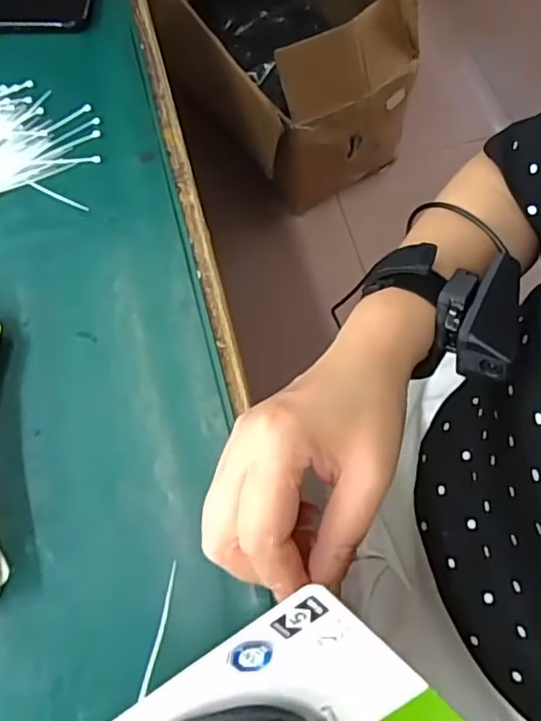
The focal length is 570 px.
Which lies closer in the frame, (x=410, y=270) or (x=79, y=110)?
(x=410, y=270)

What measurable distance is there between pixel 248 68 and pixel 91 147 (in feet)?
2.859

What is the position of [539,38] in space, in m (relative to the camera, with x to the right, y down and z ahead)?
(0.793, -0.950, 1.431)

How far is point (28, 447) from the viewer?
37.4 cm

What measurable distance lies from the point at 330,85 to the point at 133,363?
731 mm

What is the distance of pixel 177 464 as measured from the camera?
0.365 m

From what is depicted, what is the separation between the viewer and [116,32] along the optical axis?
1.476ft

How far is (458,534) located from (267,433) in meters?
0.234

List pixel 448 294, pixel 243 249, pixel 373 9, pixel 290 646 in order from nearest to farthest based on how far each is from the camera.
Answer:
pixel 290 646
pixel 448 294
pixel 373 9
pixel 243 249

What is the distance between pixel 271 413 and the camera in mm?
252

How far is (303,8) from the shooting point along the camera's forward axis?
3.958 ft

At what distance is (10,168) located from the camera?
41.6 cm

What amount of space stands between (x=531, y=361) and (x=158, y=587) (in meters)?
0.229

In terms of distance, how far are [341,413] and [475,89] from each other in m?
1.567

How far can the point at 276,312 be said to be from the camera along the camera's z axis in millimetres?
1275

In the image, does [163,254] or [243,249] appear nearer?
[163,254]

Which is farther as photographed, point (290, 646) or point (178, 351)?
point (178, 351)

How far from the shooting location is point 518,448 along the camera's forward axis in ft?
1.022

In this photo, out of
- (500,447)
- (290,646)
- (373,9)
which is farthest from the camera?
(373,9)

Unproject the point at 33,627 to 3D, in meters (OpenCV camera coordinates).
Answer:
(-0.115, 0.125, 0.352)

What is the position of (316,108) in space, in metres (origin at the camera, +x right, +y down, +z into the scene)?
(0.083, -0.452, 0.935)

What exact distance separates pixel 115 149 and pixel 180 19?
2.517ft

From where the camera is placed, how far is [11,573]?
0.359 m
